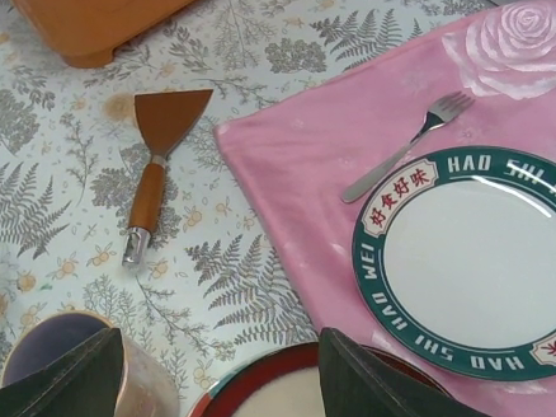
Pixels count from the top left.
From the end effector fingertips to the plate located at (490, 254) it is thirteen inches.
